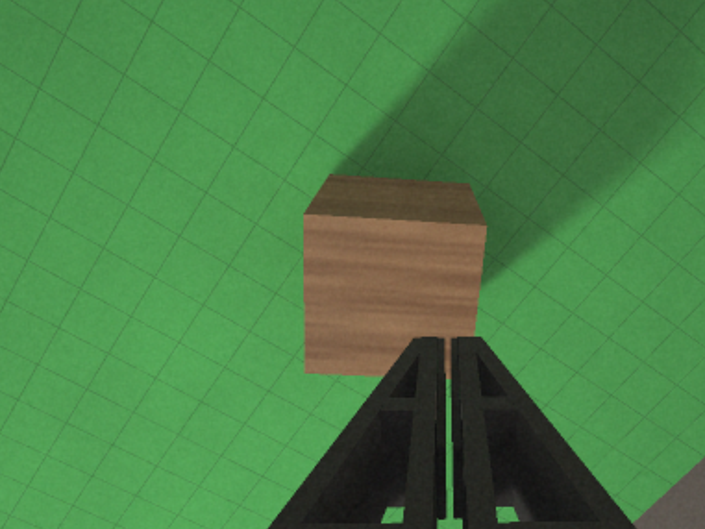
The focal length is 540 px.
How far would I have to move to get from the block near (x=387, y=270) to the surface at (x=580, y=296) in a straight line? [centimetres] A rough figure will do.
I'd say 9 centimetres.
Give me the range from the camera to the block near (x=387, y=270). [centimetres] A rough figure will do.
I'd say 15 centimetres.
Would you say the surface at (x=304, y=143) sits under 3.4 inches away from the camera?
no
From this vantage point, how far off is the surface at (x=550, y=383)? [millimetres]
I'd estimate 218 millimetres.
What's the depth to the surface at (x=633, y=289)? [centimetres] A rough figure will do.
It's about 20 centimetres away.
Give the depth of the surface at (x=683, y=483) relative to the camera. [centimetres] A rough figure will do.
94 centimetres, roughly.
